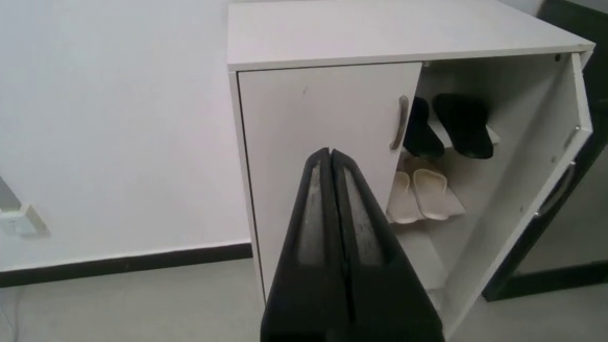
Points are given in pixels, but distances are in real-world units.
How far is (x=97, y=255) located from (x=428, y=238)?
3.196 ft

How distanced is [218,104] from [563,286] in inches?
45.72

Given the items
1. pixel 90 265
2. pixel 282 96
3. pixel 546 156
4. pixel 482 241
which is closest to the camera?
pixel 282 96

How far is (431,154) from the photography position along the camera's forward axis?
24.25 inches

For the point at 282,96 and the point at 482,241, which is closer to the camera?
the point at 282,96

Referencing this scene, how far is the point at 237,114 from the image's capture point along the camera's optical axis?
0.432 metres

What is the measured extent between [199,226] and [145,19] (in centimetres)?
57.2

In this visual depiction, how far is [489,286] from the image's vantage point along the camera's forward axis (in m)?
0.983

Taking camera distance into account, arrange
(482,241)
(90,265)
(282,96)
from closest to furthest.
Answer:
1. (282,96)
2. (482,241)
3. (90,265)

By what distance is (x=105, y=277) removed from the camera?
3.408ft

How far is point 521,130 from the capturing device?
60.8cm

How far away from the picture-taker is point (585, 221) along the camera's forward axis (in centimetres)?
80.9

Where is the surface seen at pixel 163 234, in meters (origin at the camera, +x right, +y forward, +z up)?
(-0.408, 0.987, -0.183)

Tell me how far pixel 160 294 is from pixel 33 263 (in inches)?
14.52

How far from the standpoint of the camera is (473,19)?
0.558 meters

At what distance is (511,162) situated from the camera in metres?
0.640

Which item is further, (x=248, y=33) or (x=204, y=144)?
(x=204, y=144)

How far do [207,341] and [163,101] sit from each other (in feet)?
2.107

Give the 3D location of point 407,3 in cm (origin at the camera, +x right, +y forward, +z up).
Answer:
(18.7, 62.4, 30.4)

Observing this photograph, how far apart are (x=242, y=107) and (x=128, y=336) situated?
2.724 ft

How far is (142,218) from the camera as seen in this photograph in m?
0.933

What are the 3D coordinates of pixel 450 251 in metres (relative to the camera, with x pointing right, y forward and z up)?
(0.380, 0.890, -0.210)

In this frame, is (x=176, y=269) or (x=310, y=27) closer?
(x=310, y=27)
